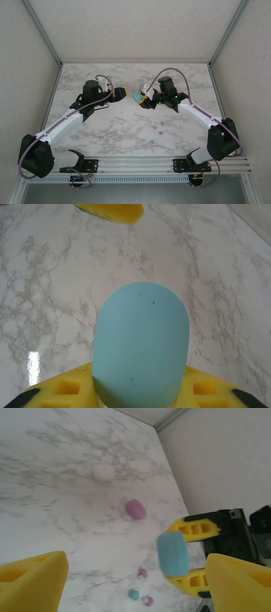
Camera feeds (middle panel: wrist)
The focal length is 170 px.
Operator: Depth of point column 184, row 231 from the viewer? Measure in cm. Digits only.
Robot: 45
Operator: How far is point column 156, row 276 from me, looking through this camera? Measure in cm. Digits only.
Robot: 36
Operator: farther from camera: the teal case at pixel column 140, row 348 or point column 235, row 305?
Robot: point column 235, row 305
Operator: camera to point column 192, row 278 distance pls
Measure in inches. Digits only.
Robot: 14
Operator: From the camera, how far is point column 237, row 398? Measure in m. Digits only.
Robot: 0.06
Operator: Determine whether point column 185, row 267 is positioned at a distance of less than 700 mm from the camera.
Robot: yes
